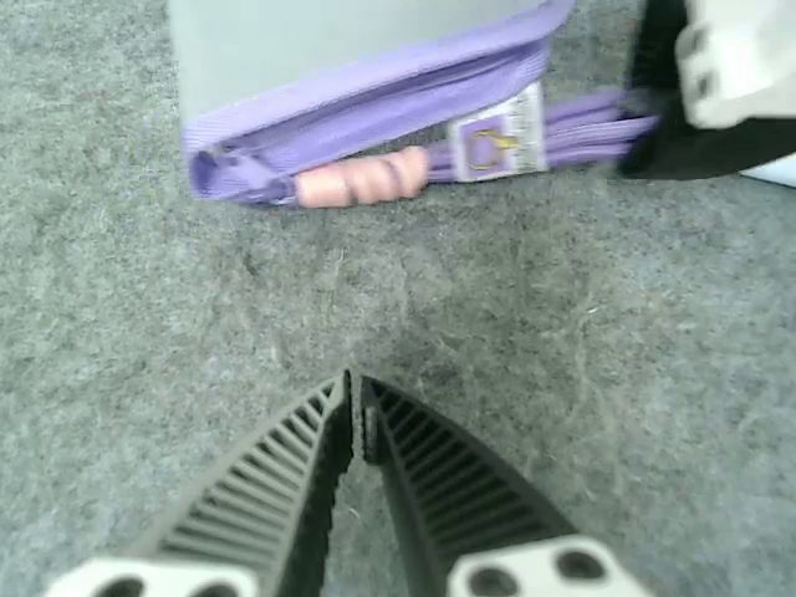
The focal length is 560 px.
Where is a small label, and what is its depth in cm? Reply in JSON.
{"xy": [495, 142], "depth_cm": 17.9}
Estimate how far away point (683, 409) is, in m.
0.17
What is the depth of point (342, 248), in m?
0.18
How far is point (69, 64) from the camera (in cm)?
21.3
